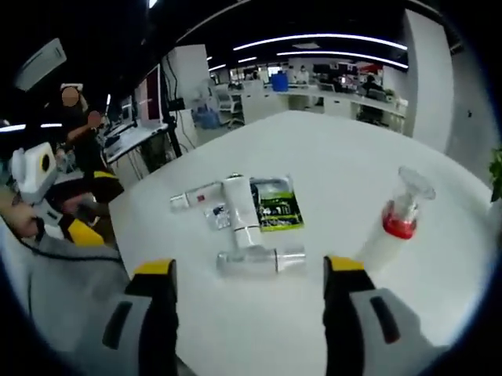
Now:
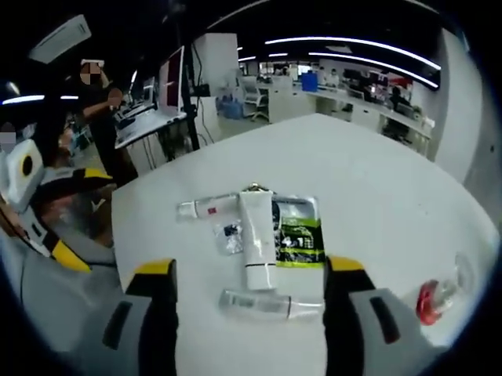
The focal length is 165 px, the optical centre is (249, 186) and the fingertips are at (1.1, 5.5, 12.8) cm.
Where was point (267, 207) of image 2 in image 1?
[247, 187]
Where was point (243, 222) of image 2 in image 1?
[228, 202]
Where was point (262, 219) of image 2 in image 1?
[243, 196]
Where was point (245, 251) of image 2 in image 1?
[233, 221]
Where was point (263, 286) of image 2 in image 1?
[249, 244]
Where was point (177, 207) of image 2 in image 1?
[171, 201]
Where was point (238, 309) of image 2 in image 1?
[232, 265]
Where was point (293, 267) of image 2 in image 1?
[276, 230]
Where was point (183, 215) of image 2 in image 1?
[176, 206]
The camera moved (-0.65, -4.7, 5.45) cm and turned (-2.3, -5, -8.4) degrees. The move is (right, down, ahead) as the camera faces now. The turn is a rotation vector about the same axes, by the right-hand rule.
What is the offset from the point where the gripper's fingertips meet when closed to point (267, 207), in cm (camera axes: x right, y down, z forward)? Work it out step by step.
Same point in image 1: (247, 187)
Lens distortion: small
Corrected for the turn = (247, 187) rotated by (2.3, 5, 8.4) degrees = (262, 181)
Disparity in y = 181 - 207 = -26 px
Pixels from centre = 181 - 186 = -5 px
Depth = (focal length * move down - pixels from centre * move ahead) / disparity = (165 * (-4.7) - (-5) * 5.45) / (-26) = (-775.5 - (-27.25)) / (-26) = -748.25 / (-26) = 28.8 cm
Right of the camera = (x - centre x) * depth / focal length = (267 - 249) * 28.8 / 165 = 3.1 cm
Down from the camera = (y - centre y) * depth / focal length = (207 - 186) * 28.8 / 165 = 3.7 cm
Offset = (right, down, depth) - fingertips = (3.1, 3.7, 28.8) - (1.1, 5.5, 12.8) = (2.0, -1.8, 16.0) cm
Between the fingers? no
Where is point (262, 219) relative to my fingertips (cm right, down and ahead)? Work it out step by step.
Same point in image 1: (243, 196)
Lens distortion: small
Corrected for the turn = (243, 196) rotated by (2.3, 5, 8.4) degrees = (256, 189)
Disparity in y = 189 - 219 = -30 px
Pixels from centre = 189 - 186 = 3 px
Depth = (focal length * move down - pixels from centre * move ahead) / disparity = (165 * (-4.7) - 3 * 5.45) / (-30) = (-775.5 - 16.35) / (-30) = -791.85 / (-30) = 26.4 cm
Right of the camera = (x - centre x) * depth / focal length = (262 - 249) * 26.4 / 165 = 2.1 cm
Down from the camera = (y - centre y) * depth / focal length = (219 - 186) * 26.4 / 165 = 5.3 cm
Offset = (right, down, depth) - fingertips = (2.1, 5.3, 26.4) - (1.1, 5.5, 12.8) = (1.0, -0.2, 13.6) cm
Between the fingers? no
